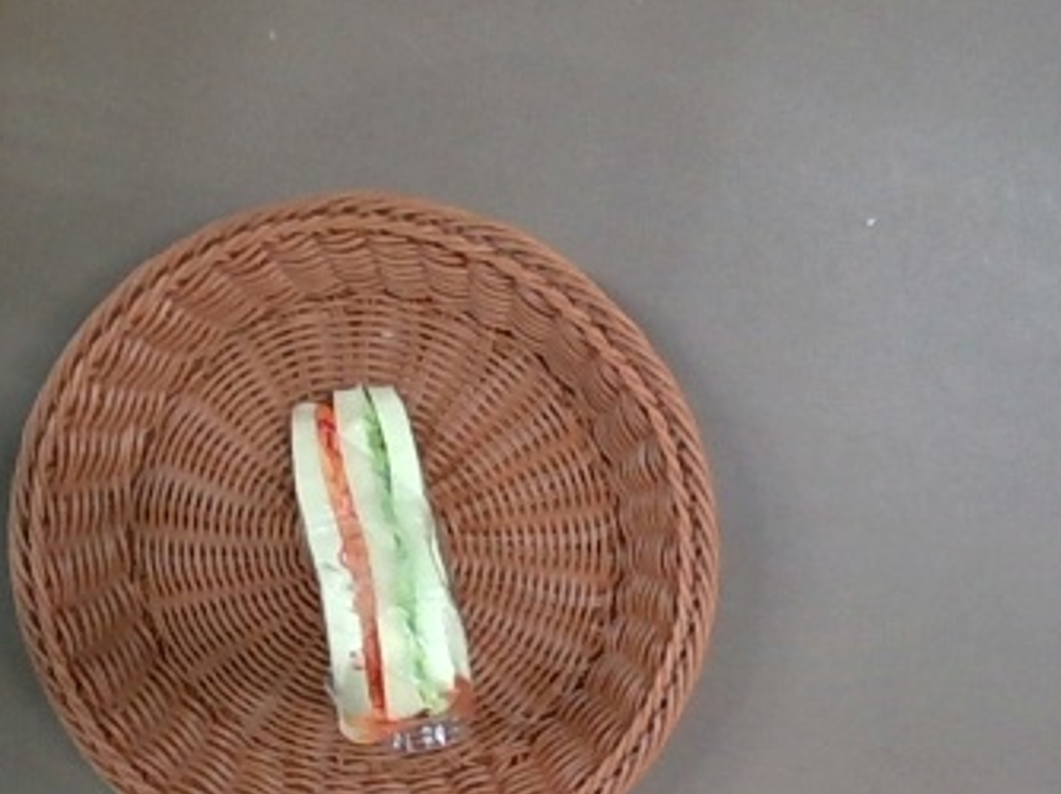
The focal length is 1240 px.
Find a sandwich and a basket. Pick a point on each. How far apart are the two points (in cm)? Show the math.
Sandwich: at (379, 570), depth ≈ 46.9 cm
Basket: at (150, 639), depth ≈ 56.1 cm
Offset in the image plane ≈ 11.8 cm
Depth offset = 56.1 - 46.9 = 9.2 cm
Distance = √(offset in the image plane² + depth offset²) = √(11.8² + 9.2²) = 15.0 cm
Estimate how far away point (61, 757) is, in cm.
58.5
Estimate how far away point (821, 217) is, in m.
0.53
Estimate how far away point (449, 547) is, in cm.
54.5
